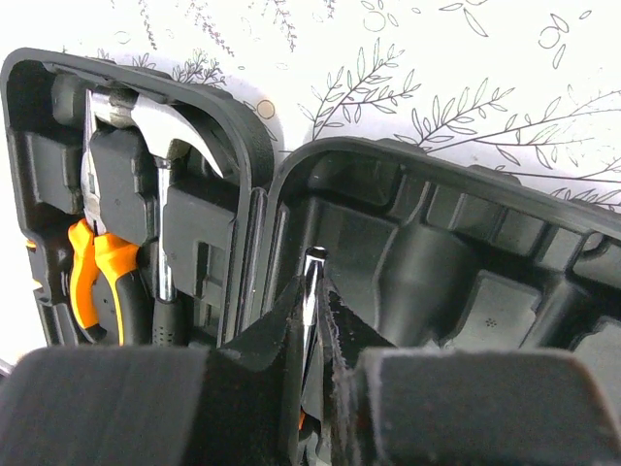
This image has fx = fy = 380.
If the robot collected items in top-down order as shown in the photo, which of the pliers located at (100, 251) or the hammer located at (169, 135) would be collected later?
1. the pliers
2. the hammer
1
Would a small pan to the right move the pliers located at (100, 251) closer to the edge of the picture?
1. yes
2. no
1
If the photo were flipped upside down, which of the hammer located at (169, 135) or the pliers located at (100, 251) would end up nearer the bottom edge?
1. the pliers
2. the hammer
2
